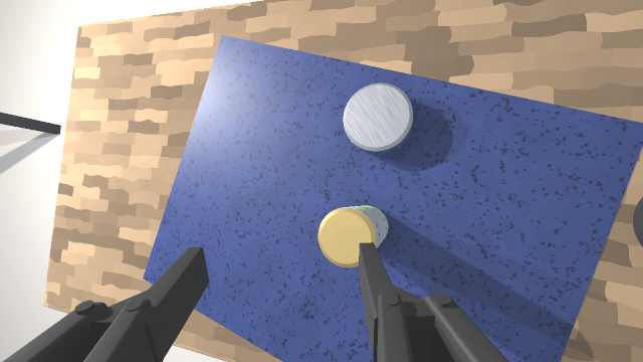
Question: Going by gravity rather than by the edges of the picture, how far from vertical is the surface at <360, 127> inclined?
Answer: About 90 deg.

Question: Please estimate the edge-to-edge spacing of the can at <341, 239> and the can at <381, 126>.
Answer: About 6.7 cm.

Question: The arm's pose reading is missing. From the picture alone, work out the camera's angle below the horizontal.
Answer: About 72 deg.

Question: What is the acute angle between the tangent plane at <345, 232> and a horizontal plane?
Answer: About 0 deg.

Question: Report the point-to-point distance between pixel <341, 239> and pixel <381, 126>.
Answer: About 16.1 cm.

